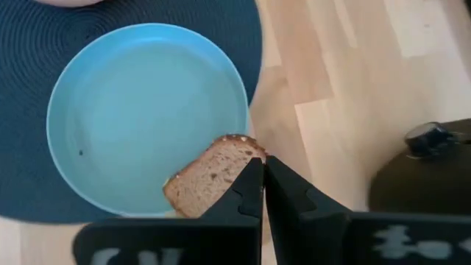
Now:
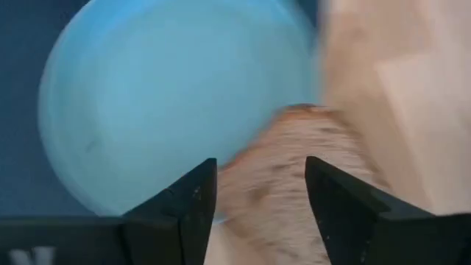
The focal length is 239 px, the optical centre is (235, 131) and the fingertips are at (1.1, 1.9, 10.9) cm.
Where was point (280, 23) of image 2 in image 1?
[226, 70]
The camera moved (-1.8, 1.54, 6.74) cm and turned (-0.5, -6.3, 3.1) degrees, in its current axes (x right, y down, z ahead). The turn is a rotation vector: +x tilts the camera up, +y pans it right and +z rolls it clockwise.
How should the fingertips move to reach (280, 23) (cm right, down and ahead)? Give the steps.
Match in image 1: (226, 70)
Lens distortion: small
Without the rotation = (226, 70) rotated by (0.5, 6.3, -3.1) degrees = (249, 68)
Parallax in y = 68 - 23 = 45 px
Pixels from centre = 68 - 131 = -63 px
Depth = (focal length · move down - pixels from centre · move ahead) / parallax = (239 · 1.54 - (-63) · 6.74) / 45 = (368.06 - (-424.62)) / 45 = 792.68 / 45 = 17.6 cm
Right of the camera = (x - centre x) · depth / focal length = (280 - 235) · 17.6 / 239 = 3.3 cm
Down from the camera = (y - centre y) · depth / focal length = (23 - 131) · 17.6 / 239 = -8.0 cm
Offset = (right, down, depth) - fingertips = (3.3, -8.0, 17.6) - (1.1, 1.9, 10.9) = (2.2, -9.9, 6.7) cm
Is that point where the fingertips would close? no
